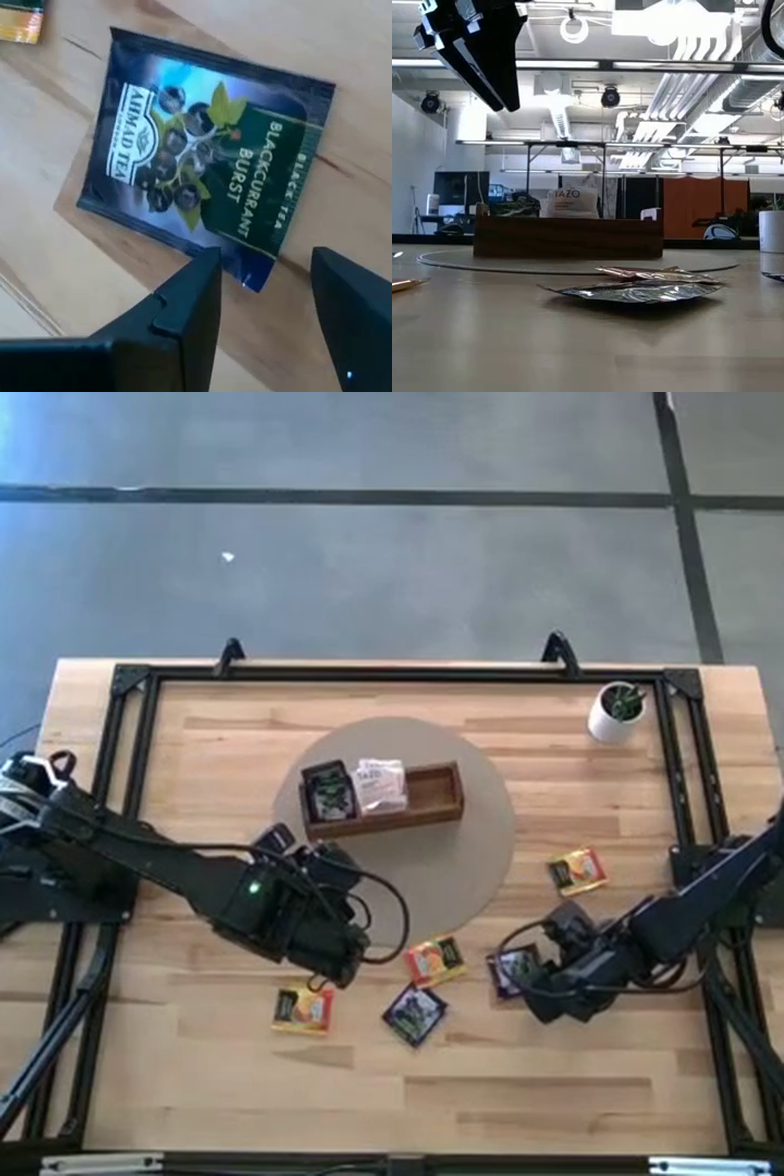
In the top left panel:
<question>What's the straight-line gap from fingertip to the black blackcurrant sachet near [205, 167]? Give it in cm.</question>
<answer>3.6 cm</answer>
